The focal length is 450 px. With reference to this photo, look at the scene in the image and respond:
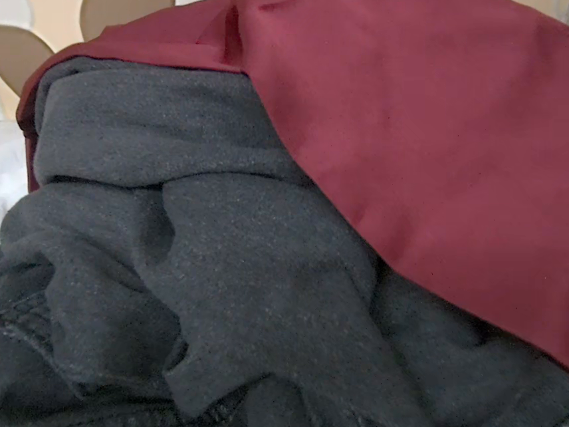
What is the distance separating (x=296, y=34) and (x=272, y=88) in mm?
27

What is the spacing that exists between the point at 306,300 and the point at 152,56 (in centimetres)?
10.8

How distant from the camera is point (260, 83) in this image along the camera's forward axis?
5.80 inches

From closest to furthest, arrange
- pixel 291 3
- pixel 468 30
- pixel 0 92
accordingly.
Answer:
pixel 291 3 → pixel 468 30 → pixel 0 92

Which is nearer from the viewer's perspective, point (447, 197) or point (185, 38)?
point (447, 197)

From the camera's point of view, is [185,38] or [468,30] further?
[468,30]

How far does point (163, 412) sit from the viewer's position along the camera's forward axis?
15.2cm

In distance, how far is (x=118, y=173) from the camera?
15.5 cm

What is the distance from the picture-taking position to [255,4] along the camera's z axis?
6.41 inches

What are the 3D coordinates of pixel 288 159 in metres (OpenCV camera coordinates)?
(0.001, -0.016, 0.150)

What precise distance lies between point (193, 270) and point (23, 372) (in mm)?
65

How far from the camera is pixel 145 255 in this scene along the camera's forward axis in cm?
14.2

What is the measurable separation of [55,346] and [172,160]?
0.07 meters

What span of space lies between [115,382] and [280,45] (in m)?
0.12

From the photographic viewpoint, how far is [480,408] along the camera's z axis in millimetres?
141

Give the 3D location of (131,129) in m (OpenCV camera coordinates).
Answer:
(-0.056, -0.028, 0.162)

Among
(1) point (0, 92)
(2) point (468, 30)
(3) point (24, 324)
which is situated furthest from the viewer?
(1) point (0, 92)

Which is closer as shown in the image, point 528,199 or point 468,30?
point 528,199

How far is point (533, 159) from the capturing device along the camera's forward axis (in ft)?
0.55

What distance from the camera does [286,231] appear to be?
0.14 m

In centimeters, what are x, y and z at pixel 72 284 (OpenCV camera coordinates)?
(-7.1, 2.2, 14.5)

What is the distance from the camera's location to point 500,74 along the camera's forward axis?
0.19 m

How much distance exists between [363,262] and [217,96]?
0.248 ft
